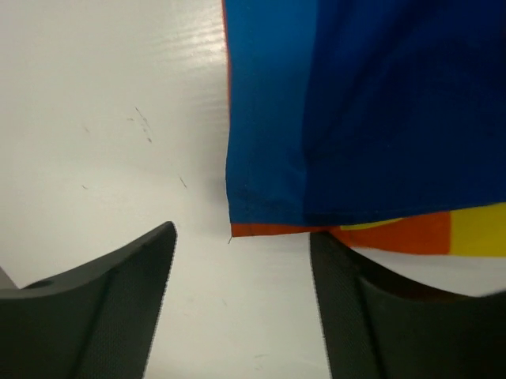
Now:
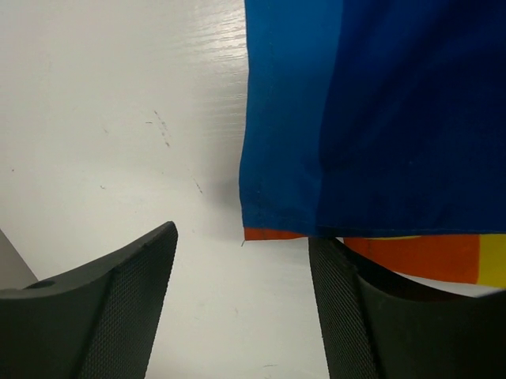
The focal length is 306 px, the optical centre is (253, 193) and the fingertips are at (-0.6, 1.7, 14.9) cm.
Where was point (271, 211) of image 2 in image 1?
[258, 203]
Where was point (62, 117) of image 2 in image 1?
[41, 117]
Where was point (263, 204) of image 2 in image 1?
[251, 197]
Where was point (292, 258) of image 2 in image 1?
[277, 248]
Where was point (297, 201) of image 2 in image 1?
[284, 193]
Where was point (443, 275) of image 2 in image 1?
[418, 250]
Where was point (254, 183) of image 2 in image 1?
[241, 178]
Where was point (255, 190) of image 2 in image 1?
[242, 185]
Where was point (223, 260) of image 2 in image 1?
[210, 257]
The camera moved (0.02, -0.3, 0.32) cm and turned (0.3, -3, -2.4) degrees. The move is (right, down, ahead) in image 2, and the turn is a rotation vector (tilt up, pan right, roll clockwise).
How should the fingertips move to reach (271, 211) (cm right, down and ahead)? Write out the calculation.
Match in image 1: (258, 203)
Lens distortion: small
Without the rotation = (258, 203) rotated by (-0.3, 3, 2.4) degrees = (274, 205)
Shift in y = 205 - 211 = -6 px, too small to triangulate
Depth by eye ~ 14.7 cm
Right of the camera = (x - centre x) * depth / focal length = (271 - 253) * 14.7 / 306 = 0.9 cm
Down from the camera = (y - centre y) * depth / focal length = (211 - 193) * 14.7 / 306 = 0.9 cm
Offset = (right, down, depth) - fingertips = (0.9, 0.9, 14.7) - (-0.6, 1.7, 14.9) = (1.5, -0.8, -0.2) cm
Between the fingers? yes
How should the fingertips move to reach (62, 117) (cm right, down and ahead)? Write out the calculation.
Match in image 1: (41, 117)
Lens distortion: small
Without the rotation = (41, 117) rotated by (-0.3, 3, 2.4) degrees = (67, 113)
Shift in x = 67 - 62 = 5 px, too small to triangulate
Depth by eye ~ 17.6 cm
Right of the camera ~ -11.3 cm
Down from the camera ~ -4.5 cm
Offset = (right, down, depth) - fingertips = (-11.3, -4.5, 17.6) - (-0.6, 1.7, 14.9) = (-10.7, -6.2, 2.7) cm
Between the fingers? no
